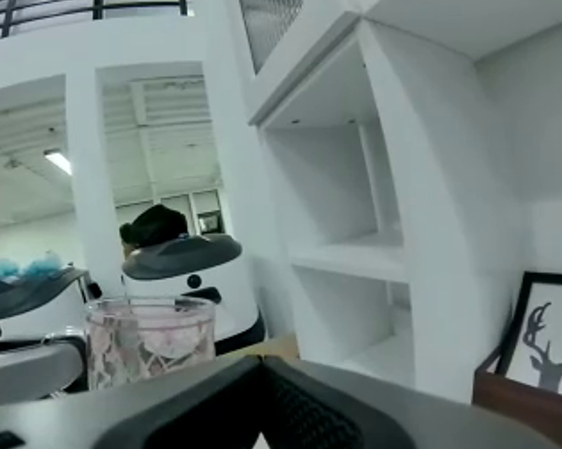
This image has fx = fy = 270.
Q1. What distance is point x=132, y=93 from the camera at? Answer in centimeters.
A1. About 210.8 cm

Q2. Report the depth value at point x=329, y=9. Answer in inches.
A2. About 9.1 in

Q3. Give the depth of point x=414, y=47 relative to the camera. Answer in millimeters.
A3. About 246 mm

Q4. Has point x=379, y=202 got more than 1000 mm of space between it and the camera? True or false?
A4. False

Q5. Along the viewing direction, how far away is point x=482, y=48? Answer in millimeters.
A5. About 282 mm

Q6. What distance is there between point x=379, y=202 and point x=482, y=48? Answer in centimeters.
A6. About 34.0 cm

